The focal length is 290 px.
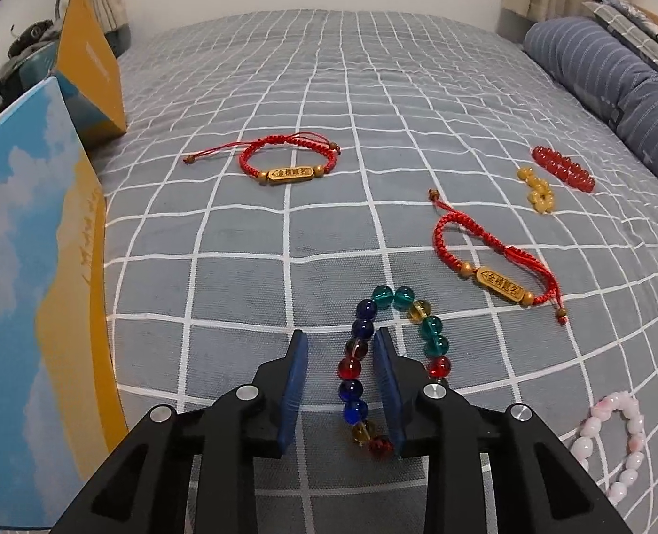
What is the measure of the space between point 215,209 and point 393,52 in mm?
574

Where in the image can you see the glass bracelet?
[396, 338]

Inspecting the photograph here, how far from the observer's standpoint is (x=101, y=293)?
13.0 centimetres

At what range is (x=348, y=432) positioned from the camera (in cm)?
10.1

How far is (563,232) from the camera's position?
15.9 cm

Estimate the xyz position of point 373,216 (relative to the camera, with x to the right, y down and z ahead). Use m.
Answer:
(0.026, -0.029, 0.162)

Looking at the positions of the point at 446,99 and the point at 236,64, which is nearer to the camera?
the point at 446,99

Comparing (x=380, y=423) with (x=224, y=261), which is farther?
(x=224, y=261)

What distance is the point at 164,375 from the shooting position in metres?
0.11

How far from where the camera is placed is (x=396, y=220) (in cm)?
16.0

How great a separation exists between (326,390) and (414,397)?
0.05m

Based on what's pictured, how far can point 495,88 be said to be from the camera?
40.2 cm

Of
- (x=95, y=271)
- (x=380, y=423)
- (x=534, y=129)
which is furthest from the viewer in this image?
(x=534, y=129)

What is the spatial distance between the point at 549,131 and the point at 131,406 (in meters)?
0.53

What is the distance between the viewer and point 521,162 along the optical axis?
217 millimetres

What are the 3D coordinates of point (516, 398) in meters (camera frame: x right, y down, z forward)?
(0.085, 0.060, 0.102)

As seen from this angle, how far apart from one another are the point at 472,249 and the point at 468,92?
369mm

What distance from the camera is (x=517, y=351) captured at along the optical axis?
0.375 feet
